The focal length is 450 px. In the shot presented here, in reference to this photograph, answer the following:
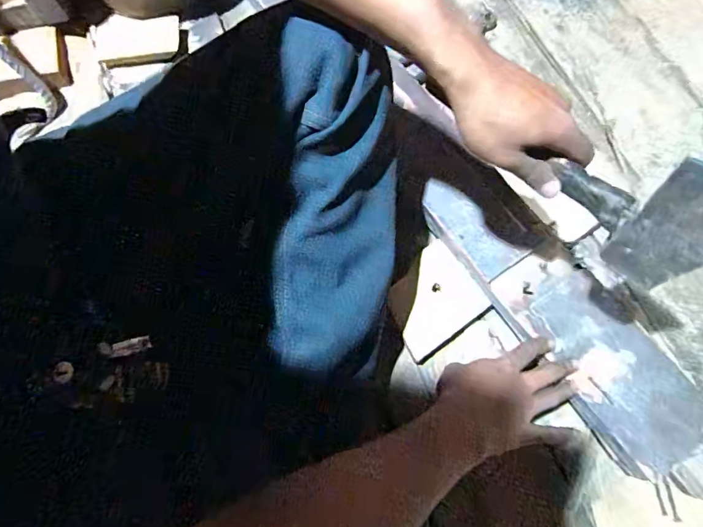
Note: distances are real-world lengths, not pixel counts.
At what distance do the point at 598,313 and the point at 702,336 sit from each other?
199mm

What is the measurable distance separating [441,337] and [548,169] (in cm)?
27.3

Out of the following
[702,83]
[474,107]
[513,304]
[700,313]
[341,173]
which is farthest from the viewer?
[702,83]

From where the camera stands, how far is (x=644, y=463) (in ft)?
1.50

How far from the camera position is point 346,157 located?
386mm

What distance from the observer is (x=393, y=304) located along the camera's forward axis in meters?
0.57

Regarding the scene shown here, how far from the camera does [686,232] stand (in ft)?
1.05

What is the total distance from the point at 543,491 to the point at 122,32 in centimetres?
91.9

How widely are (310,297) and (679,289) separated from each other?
505 mm

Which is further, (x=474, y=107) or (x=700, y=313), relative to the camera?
(x=700, y=313)

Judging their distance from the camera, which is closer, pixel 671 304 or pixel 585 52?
pixel 671 304

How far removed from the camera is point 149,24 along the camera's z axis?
0.73 metres

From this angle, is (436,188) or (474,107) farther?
(436,188)

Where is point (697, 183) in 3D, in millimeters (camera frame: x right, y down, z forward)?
(236, -55, 300)

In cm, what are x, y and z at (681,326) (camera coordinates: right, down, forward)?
(43.0, 8.0, 58.5)

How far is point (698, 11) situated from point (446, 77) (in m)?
0.68

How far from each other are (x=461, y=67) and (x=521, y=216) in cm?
27.9

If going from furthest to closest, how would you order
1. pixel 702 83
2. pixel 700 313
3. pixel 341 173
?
pixel 702 83
pixel 700 313
pixel 341 173

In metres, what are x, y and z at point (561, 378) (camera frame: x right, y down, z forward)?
(0.214, 0.115, 0.462)

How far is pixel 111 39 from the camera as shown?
0.72m

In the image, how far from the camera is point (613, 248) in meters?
0.36

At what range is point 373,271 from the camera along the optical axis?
0.44 m

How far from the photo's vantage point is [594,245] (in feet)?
2.03
